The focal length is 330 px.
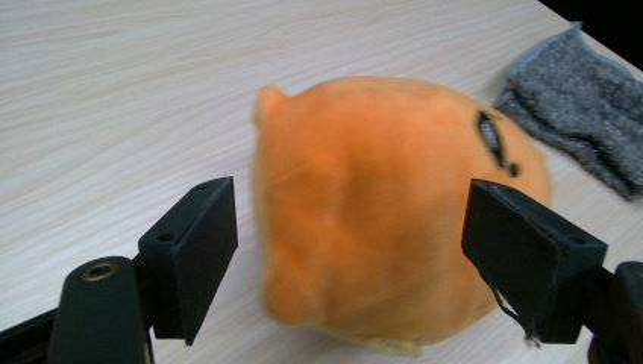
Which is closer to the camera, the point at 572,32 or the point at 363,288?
the point at 363,288

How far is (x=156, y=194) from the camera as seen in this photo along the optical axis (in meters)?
0.210

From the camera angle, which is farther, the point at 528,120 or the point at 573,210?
the point at 528,120

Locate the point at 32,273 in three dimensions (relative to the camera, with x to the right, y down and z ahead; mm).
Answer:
(-157, 50, 177)

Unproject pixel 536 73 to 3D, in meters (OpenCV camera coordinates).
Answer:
(0.182, -0.092, 0.277)

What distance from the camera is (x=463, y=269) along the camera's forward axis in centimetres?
11.8

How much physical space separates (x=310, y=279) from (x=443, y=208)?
53mm

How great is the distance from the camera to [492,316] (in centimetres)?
19.2

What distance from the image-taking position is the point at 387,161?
0.386ft

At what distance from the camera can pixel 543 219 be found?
0.242 ft

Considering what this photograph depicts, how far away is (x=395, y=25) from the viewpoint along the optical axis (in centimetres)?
33.8

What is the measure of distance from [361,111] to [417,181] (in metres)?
0.033

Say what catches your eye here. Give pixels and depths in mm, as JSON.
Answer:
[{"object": "round orange plush toy", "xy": [387, 205], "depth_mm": 118}]

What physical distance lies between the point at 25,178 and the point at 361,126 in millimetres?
219

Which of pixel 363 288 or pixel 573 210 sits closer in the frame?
pixel 363 288

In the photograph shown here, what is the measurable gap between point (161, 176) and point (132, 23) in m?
0.172

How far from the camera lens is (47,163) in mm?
213

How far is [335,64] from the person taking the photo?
296mm
